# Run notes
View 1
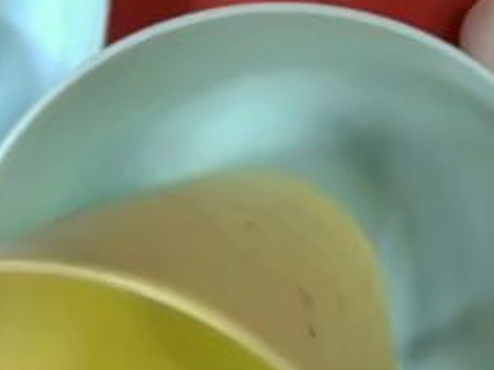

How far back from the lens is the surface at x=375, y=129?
6.2 inches.
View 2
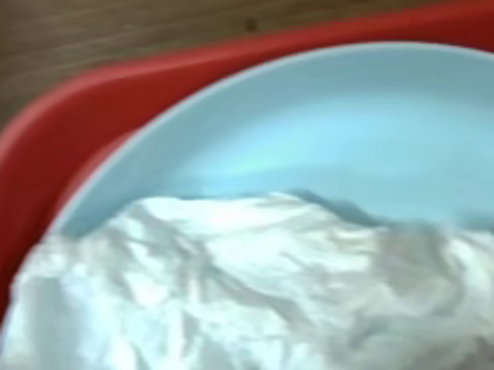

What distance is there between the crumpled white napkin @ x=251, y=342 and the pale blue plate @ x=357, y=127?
2.2 inches.
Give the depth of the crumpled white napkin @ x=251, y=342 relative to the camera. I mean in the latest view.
6.6 inches.
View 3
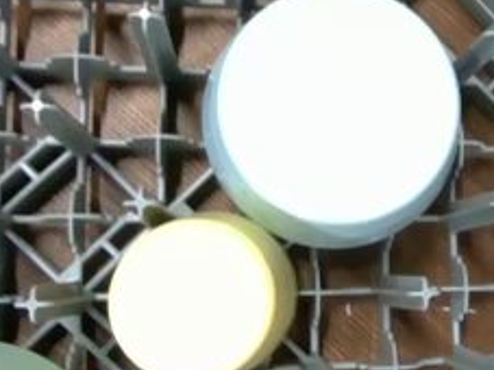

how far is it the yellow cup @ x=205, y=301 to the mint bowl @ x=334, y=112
3.6 inches.
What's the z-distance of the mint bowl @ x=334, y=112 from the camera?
11.2 inches.
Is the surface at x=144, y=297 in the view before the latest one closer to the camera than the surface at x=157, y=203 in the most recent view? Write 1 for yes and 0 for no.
1
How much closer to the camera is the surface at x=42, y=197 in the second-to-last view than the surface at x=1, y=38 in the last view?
7.7 inches.
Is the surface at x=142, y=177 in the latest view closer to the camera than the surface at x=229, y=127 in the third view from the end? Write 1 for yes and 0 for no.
0
